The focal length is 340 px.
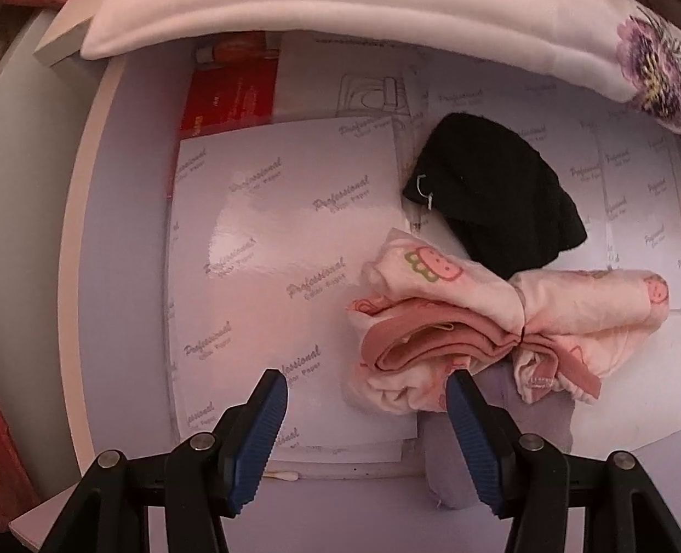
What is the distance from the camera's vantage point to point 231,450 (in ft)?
0.234

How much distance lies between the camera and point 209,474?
0.064 meters

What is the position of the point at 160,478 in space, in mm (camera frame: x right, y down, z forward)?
(-44, 48, 62)

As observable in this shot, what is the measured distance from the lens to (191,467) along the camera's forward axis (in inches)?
2.50

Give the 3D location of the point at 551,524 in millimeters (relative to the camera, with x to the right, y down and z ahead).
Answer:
(38, 46, 40)

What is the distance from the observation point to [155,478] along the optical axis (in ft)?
0.201

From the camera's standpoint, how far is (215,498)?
5.7 cm

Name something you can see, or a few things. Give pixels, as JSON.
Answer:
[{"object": "black cloth", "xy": [493, 193]}, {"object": "white shelf", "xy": [98, 253]}]

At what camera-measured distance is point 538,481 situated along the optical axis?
5.3 centimetres

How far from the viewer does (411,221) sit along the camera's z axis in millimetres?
260

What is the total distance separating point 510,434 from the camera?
2.87 inches
